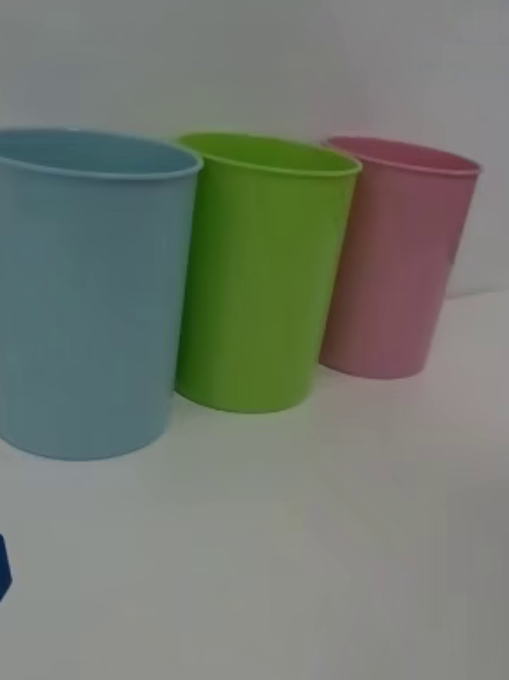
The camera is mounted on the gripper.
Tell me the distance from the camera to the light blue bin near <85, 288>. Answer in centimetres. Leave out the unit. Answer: 47.9
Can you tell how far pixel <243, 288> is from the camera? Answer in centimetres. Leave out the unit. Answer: 58.4
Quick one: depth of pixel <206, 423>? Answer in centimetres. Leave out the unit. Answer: 61.2
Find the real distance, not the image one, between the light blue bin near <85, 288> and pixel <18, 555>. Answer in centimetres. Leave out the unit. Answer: 18.0
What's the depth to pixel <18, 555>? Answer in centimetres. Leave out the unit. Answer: 43.8
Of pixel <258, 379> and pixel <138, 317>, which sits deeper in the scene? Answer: pixel <258, 379>
